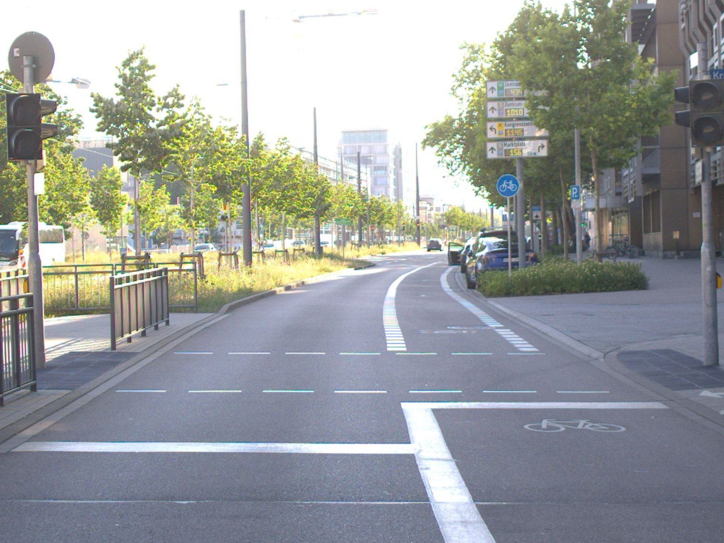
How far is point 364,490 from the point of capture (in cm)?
979

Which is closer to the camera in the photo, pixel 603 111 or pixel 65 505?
pixel 65 505

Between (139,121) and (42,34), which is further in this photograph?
(139,121)

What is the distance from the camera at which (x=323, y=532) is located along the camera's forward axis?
853 cm

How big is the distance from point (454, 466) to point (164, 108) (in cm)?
2449

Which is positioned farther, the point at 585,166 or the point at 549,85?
the point at 585,166

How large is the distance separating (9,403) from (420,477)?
17.3 ft

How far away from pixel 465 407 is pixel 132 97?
20425 mm

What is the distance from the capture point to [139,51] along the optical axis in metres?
34.2

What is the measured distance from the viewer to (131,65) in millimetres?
34400

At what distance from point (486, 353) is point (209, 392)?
594 centimetres

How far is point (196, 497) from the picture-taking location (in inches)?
376

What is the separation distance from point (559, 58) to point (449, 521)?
121 ft

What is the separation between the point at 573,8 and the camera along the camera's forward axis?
177ft

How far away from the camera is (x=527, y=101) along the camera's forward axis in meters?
46.8

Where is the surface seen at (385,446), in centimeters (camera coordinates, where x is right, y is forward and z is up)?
(17, 1188, -125)

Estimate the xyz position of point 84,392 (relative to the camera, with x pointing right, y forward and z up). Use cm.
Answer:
(-266, 1580, -115)

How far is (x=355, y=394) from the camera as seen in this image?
15.8 m

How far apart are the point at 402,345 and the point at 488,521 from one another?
1333 centimetres

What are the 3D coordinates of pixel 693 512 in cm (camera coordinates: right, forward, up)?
(184, 922, -133)

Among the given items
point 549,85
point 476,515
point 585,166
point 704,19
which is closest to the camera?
point 476,515

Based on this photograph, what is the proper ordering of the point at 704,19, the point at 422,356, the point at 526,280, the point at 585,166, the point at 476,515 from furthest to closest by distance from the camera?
the point at 704,19 > the point at 585,166 > the point at 526,280 > the point at 422,356 > the point at 476,515

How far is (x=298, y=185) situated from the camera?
75476 mm
